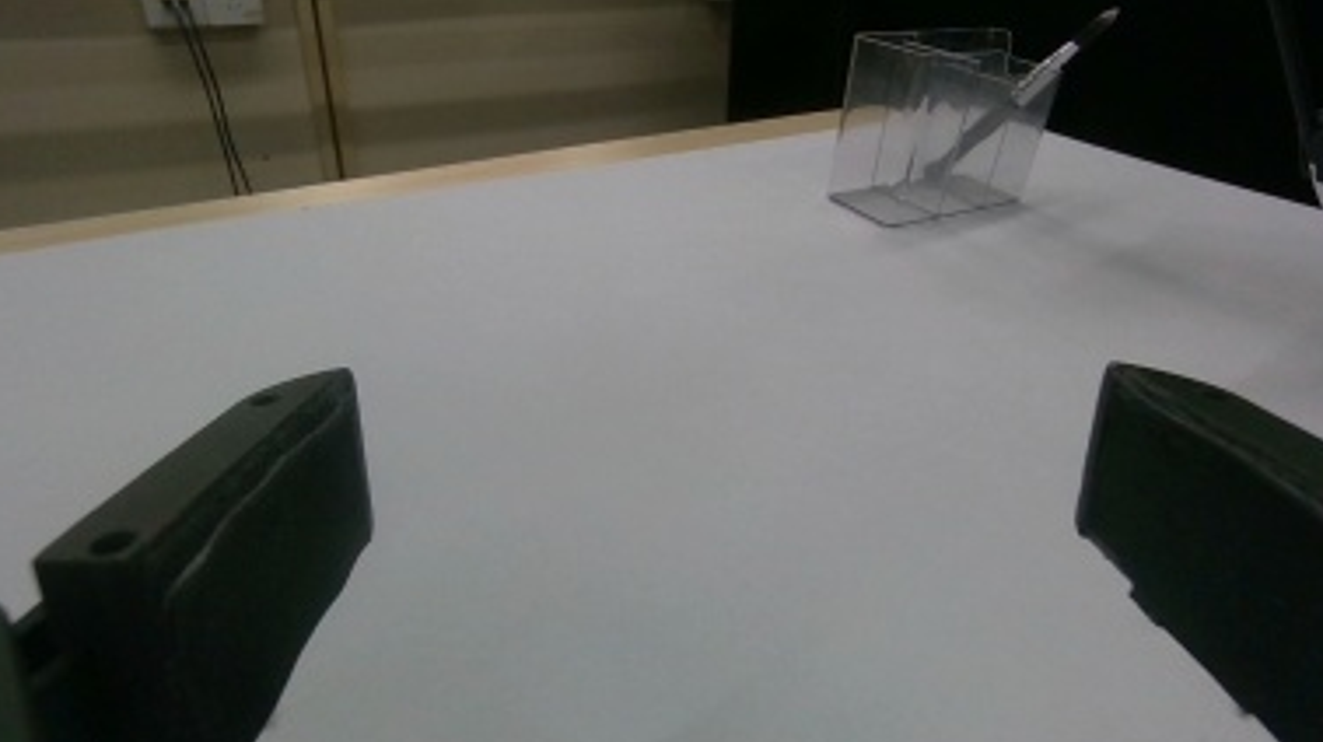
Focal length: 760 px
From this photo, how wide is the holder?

Approx. 5 in.

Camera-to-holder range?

Approx. 17 in.

